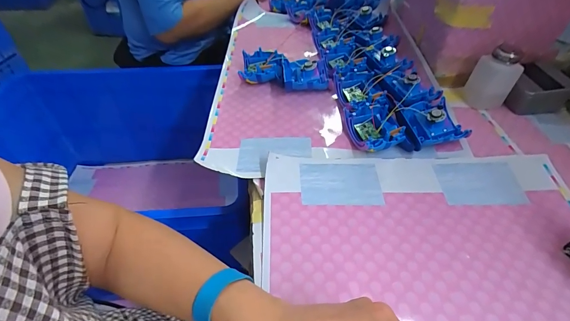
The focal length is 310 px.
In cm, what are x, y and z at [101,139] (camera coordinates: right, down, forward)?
(-57.5, -6.5, 95.7)

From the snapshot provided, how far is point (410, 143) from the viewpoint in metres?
0.457

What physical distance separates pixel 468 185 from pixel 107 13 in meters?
2.380

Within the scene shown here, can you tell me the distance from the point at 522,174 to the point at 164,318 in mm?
550

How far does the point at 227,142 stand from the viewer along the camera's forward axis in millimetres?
483

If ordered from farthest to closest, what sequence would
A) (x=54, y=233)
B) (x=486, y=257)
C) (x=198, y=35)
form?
(x=198, y=35), (x=486, y=257), (x=54, y=233)

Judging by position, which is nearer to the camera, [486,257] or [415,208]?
[486,257]

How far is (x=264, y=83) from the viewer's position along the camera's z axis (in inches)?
22.68

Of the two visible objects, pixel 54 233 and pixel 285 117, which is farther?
pixel 285 117

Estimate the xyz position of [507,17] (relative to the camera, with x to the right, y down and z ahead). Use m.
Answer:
(0.365, -0.235, 0.503)

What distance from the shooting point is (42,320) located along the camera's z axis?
17.7 centimetres

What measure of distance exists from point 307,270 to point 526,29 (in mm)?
546

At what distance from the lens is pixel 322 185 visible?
0.420m

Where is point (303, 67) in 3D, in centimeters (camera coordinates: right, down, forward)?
(3.2, -16.6, 54.5)

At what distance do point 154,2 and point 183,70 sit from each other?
0.167 metres

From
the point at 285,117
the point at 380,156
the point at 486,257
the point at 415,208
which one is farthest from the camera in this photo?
the point at 285,117

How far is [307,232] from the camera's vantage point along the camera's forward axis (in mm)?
368

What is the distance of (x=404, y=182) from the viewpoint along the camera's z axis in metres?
0.425

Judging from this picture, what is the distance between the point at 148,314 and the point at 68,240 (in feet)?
0.905

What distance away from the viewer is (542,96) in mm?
507

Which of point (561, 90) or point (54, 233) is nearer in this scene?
point (54, 233)

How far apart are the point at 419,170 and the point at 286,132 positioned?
20.4cm

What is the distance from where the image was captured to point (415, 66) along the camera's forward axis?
1.940 ft
